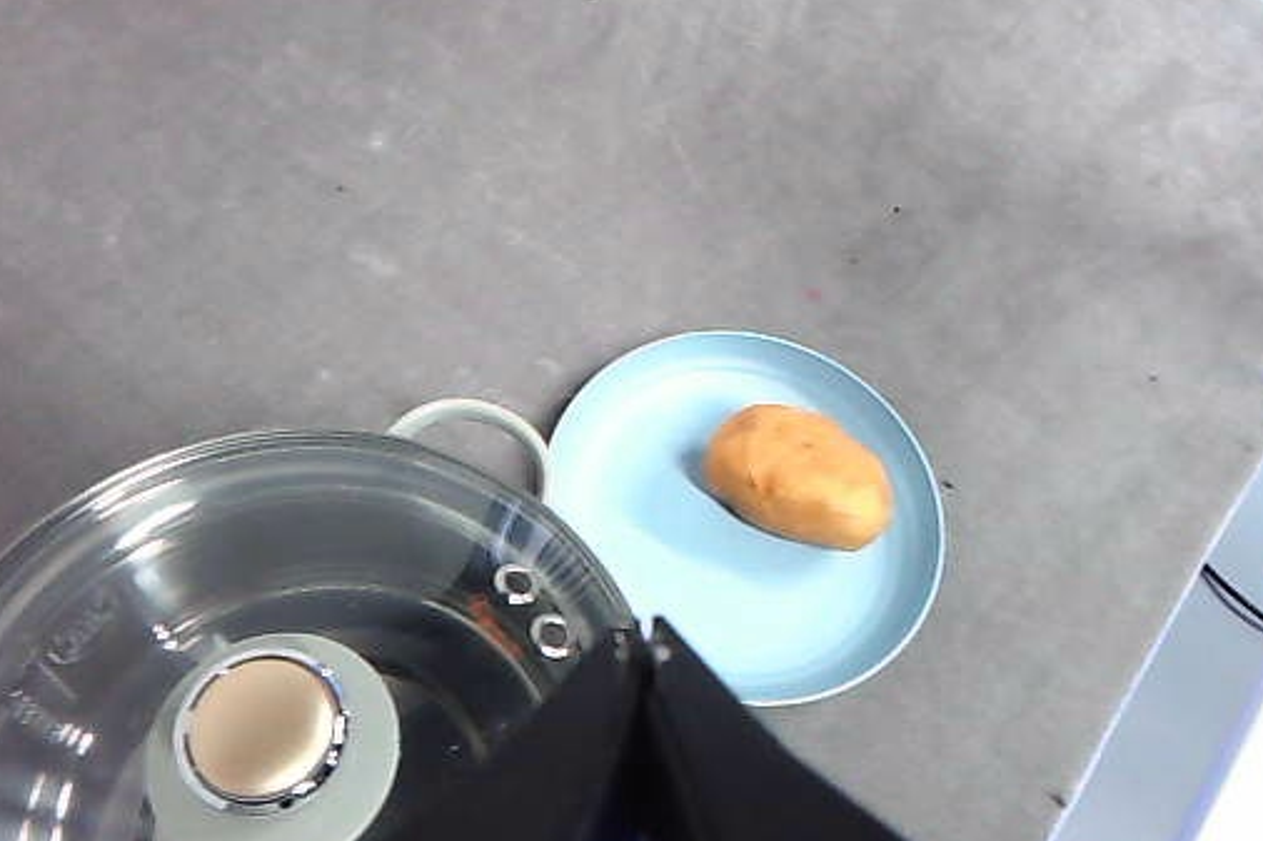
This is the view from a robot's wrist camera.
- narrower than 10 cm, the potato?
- Yes.
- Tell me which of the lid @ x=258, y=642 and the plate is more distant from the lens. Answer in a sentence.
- The farther one is the plate.
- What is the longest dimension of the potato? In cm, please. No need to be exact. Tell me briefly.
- Somewhere around 9 cm.
